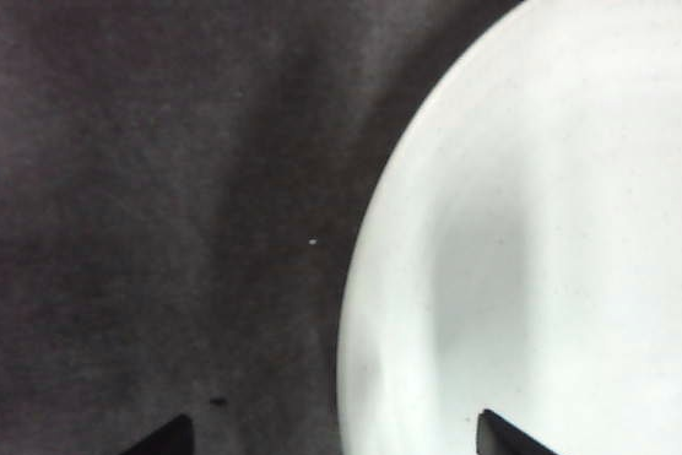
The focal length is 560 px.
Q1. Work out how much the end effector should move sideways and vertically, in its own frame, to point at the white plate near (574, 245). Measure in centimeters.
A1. The alignment correction needed for the white plate near (574, 245) in the gripper's frame is 6.6 cm right and 2.8 cm up.

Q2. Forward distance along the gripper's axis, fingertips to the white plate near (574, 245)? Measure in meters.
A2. For the fingertips to be even with the white plate near (574, 245), the arm must advance 0.048 m.

